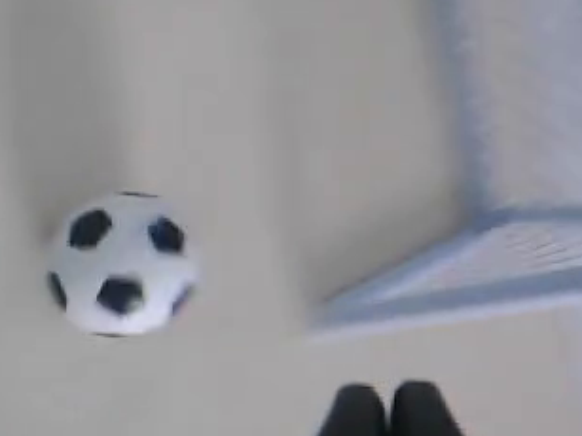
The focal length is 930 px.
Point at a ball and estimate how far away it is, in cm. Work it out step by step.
Pixel: (120, 266)
Edges: (49, 289), (188, 243)
Span in the image = sqrt((188 - 49)**2 + (289 - 243)**2) = 146 px
Physical span ~ 3.8 cm
Distance from the camera = focal length * physical span / span in the image = 930 * 3.8 / 146 = 24.2 cm
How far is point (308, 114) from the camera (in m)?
0.292
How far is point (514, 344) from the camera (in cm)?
34.8
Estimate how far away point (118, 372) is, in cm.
24.3
